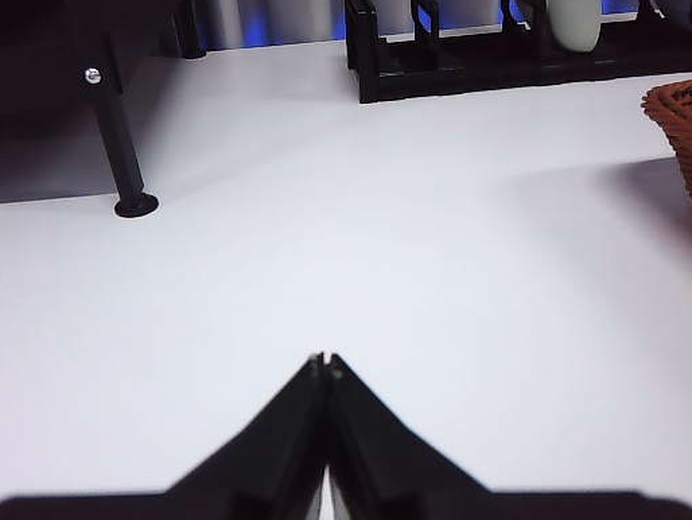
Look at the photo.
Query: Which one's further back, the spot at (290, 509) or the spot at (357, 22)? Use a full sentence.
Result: When the spot at (290, 509) and the spot at (357, 22) are compared by camera distance, the farther is the spot at (357, 22).
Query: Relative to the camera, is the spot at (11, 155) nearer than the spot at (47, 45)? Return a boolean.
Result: false
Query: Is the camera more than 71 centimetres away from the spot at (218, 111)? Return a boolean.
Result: false
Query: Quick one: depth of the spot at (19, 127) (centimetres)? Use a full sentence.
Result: The distance between the camera and the spot at (19, 127) comes out to 54.7 centimetres.
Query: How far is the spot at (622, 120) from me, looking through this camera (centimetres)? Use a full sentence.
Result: The spot at (622, 120) sits 49.6 centimetres from the camera.
